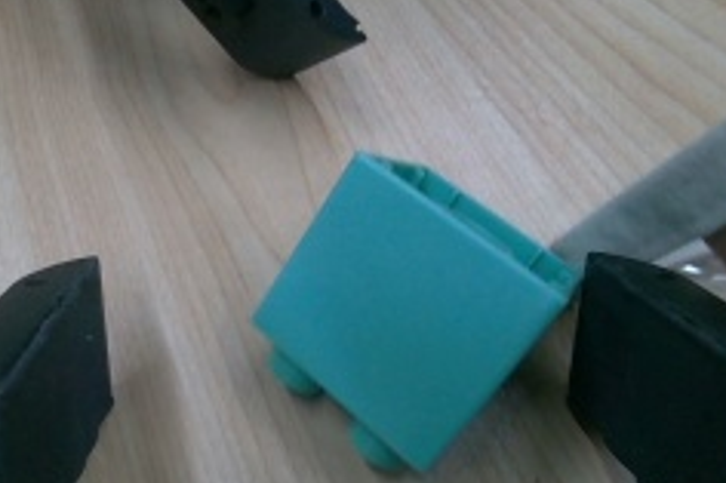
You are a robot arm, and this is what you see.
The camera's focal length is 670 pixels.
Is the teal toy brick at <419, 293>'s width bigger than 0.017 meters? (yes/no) Yes.
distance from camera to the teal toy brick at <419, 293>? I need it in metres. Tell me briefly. About 0.076 meters.
